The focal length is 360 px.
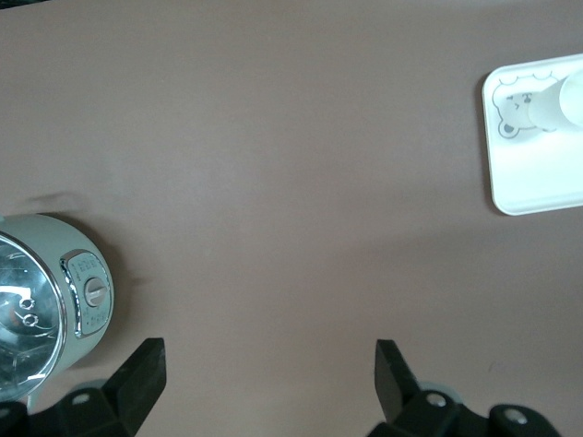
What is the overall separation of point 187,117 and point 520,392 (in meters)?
0.698

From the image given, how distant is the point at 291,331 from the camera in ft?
1.904

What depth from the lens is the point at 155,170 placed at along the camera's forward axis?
563mm

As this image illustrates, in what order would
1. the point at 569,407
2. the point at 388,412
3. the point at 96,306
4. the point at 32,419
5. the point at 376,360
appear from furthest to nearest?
the point at 569,407, the point at 96,306, the point at 376,360, the point at 388,412, the point at 32,419

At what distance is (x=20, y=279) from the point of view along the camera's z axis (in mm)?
511

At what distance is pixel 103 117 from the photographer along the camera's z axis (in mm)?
557

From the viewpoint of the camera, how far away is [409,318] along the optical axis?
0.573m

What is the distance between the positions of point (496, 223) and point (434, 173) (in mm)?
126

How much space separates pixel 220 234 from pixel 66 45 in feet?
1.225

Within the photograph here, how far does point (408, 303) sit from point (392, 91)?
1.092 ft

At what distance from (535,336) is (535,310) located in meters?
0.045

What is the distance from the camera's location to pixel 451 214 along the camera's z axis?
55.6 centimetres

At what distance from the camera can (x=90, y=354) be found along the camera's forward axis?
593 mm

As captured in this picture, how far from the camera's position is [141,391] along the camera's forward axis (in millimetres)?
128

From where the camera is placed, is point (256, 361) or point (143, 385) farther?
point (256, 361)

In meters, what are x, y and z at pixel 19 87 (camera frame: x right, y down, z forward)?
(-0.423, -0.205, 0.556)

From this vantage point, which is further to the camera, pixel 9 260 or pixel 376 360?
pixel 9 260

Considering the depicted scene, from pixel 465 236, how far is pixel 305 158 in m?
0.279

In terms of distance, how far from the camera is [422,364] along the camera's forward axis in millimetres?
579

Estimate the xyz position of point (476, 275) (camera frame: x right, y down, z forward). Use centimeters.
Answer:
(29.4, 9.0, 56.4)

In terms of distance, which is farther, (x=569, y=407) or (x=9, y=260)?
(x=569, y=407)

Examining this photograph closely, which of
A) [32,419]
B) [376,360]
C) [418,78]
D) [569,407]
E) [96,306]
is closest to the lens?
[32,419]

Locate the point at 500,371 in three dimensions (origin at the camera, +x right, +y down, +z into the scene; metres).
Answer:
(0.343, 0.251, 0.577)
